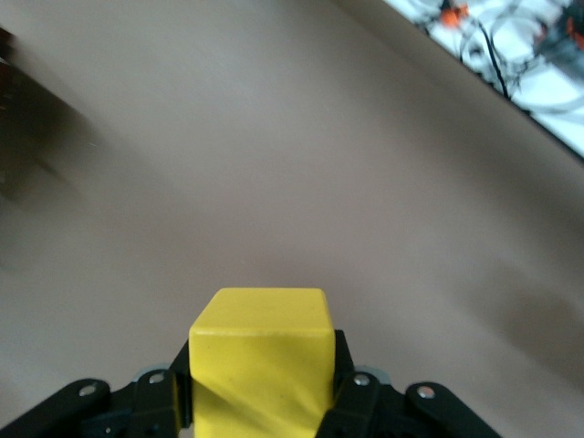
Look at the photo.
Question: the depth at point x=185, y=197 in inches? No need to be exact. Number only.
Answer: 20

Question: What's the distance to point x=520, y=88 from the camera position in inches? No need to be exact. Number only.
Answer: 19

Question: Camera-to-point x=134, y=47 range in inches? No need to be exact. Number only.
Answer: 19

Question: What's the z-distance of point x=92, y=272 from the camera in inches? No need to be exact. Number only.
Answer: 21

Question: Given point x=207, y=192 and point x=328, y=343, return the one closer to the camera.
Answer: point x=328, y=343

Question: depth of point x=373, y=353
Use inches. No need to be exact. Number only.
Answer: 21

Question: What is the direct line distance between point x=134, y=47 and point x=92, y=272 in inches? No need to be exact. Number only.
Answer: 13

